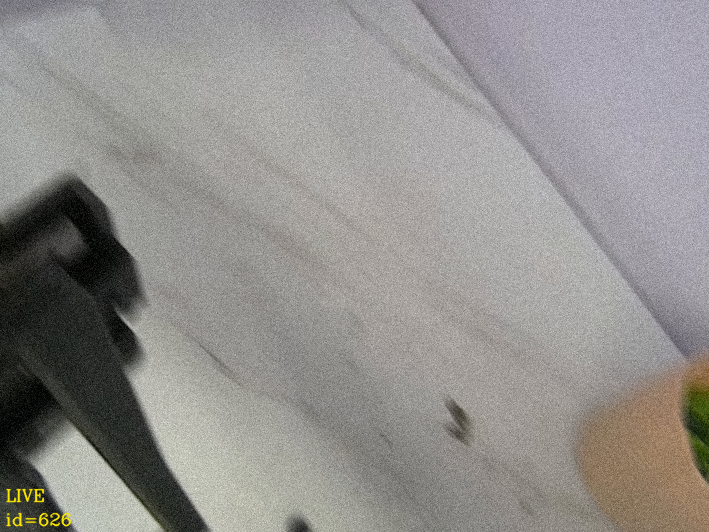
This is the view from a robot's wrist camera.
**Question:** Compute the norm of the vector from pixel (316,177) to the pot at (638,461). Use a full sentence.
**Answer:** The 3D distance between pixel (316,177) and the pot at (638,461) comes to 35.8 cm.

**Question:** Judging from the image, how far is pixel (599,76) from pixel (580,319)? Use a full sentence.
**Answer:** The segment joining pixel (599,76) and pixel (580,319) has a length of 23.8 cm.

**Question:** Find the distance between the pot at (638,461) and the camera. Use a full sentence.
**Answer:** The camera's distance to the pot at (638,461) comes out to 45.4 cm.

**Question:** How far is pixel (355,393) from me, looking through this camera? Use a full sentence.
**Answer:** From the lens, pixel (355,393) is about 47.1 cm away.

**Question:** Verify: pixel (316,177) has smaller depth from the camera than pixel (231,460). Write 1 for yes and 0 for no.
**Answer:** 0

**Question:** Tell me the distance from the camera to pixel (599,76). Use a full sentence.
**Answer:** Pixel (599,76) sits 63.0 cm from the camera.

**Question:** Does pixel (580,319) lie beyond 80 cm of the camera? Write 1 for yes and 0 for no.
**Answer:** 0

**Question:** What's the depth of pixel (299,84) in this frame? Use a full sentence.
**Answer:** Looking through the camera, pixel (299,84) is about 60.1 cm away.

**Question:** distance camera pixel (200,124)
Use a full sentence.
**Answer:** Measured from the camera, pixel (200,124) is 53.1 cm away.

